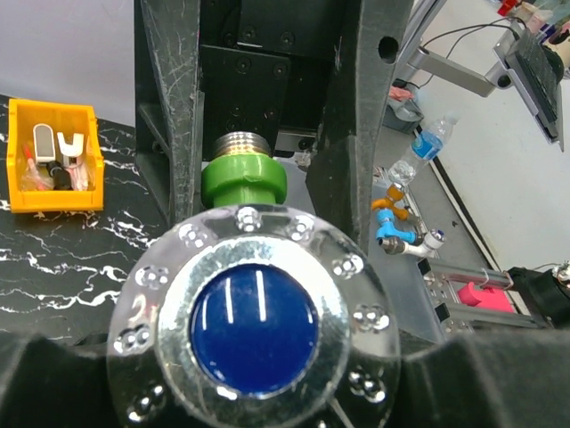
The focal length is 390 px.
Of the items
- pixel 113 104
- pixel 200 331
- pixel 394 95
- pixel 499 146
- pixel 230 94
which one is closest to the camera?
pixel 200 331

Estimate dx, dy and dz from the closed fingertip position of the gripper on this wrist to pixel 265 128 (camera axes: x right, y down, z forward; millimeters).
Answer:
(3, -57, 22)

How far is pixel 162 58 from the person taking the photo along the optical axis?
4.52 inches

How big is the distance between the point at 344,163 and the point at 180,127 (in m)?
0.056

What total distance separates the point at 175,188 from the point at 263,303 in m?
0.053

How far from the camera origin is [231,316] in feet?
0.228

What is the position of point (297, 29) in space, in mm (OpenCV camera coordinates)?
(5, -72, 152)

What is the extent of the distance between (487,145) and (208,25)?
2.850 m

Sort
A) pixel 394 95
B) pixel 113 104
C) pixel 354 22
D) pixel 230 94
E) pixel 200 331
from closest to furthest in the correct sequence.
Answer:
pixel 200 331, pixel 354 22, pixel 230 94, pixel 113 104, pixel 394 95

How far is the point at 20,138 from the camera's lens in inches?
21.84

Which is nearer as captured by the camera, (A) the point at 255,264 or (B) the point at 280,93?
(A) the point at 255,264

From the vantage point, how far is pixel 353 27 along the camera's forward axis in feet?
0.455

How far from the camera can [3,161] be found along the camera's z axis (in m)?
0.571

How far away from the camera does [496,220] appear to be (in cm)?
244.7

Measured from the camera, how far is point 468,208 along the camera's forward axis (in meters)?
2.674

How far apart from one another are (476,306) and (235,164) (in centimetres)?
86.8

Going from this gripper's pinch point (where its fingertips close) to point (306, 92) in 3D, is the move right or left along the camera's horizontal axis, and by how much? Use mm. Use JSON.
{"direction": "right", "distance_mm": 21}

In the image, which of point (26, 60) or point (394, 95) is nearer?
point (26, 60)

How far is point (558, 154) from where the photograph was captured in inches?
85.10

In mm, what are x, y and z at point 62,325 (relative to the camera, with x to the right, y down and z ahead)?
(-280, 141, 463)

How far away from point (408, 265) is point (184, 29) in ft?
2.631

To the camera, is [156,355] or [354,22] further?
[354,22]

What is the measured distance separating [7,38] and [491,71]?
890 millimetres

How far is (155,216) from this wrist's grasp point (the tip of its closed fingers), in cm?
52.7

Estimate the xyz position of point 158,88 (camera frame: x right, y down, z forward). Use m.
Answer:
(-0.039, -0.038, 0.116)

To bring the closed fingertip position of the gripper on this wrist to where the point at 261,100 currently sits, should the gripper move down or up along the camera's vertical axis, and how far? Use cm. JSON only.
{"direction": "up", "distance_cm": 6.7}

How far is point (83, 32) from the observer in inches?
25.07
